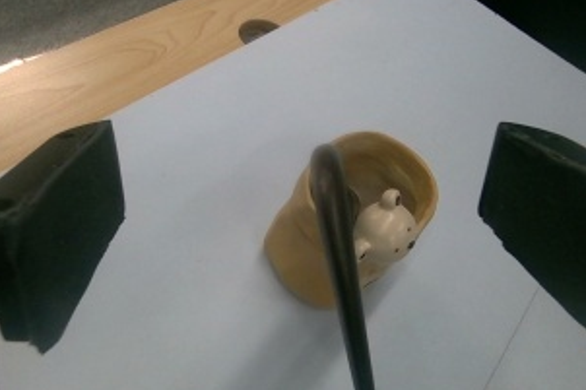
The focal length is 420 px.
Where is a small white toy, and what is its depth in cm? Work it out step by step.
Pixel: (385, 233)
Opposite edges: (360, 216), (399, 259)
Apparent size = √((399 − 360)² + (259 − 216)²) = 58 px
Real size ≈ 2.4 cm
Depth = focal length × real size / apparent size = 420 × 2.4 / 58 = 17.4 cm
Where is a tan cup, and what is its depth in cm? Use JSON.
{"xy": [383, 165], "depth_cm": 24.7}
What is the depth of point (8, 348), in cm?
21.3
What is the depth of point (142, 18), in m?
0.39
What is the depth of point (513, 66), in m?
0.43
